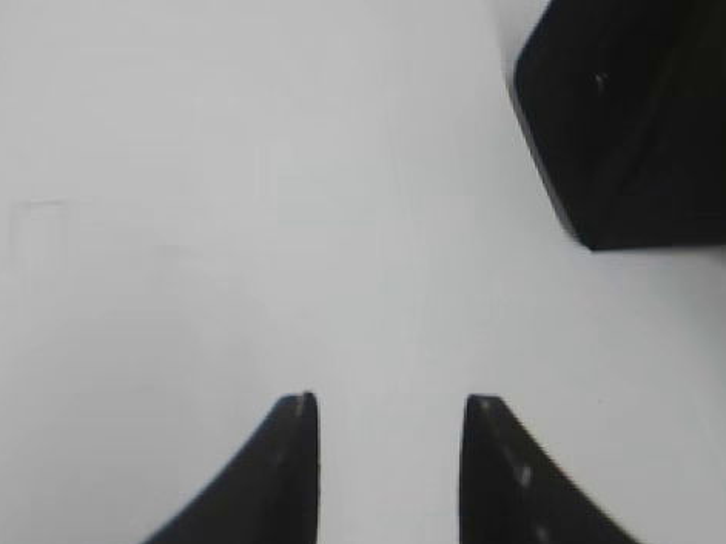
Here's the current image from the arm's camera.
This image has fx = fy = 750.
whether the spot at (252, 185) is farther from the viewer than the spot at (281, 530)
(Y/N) Y
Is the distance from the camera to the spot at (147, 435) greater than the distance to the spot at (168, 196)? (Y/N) N
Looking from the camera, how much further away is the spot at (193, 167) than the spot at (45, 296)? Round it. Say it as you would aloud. five centimetres
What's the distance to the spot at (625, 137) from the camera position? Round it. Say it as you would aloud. thirty-five centimetres
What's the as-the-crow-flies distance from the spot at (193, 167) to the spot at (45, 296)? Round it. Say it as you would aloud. ten centimetres
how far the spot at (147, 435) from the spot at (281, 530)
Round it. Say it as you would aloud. twenty-four centimetres
